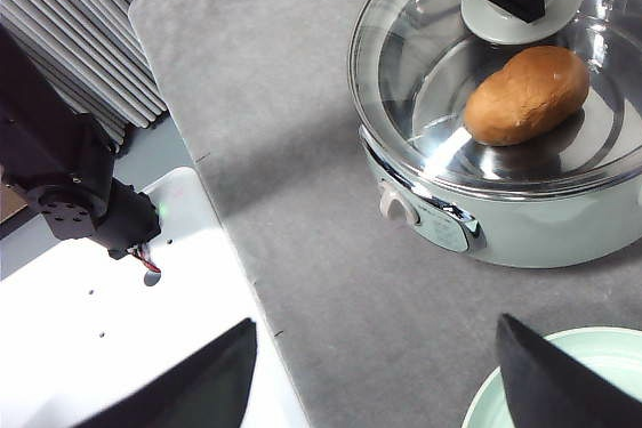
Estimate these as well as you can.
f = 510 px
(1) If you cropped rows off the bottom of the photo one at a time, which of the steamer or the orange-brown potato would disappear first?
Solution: The steamer
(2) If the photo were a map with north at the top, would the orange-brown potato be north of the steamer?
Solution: Yes
